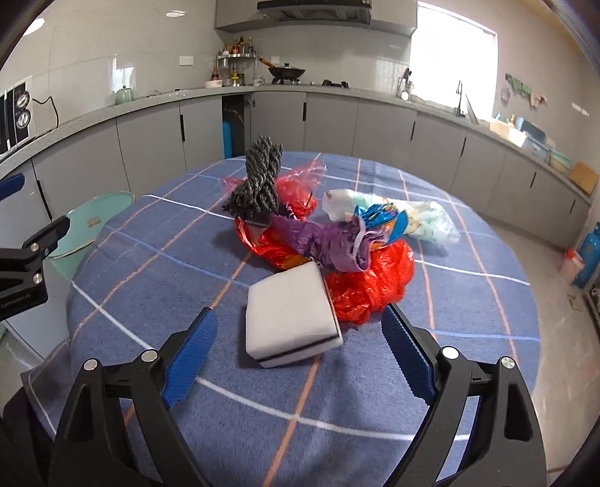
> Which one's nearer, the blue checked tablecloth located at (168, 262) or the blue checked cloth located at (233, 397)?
It's the blue checked cloth.
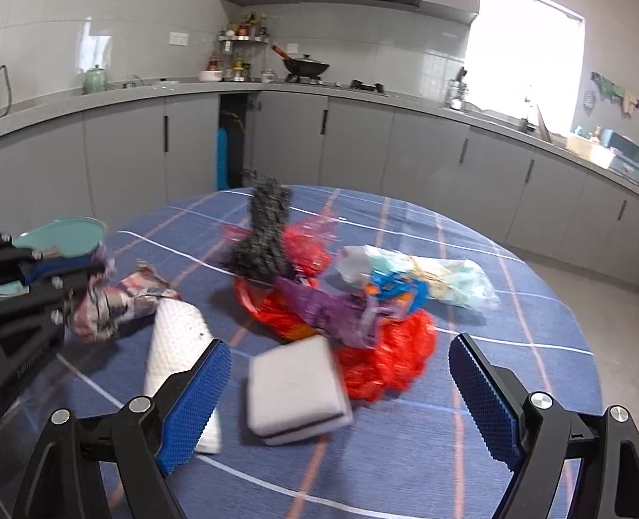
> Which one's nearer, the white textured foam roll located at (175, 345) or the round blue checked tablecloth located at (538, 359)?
It's the white textured foam roll.
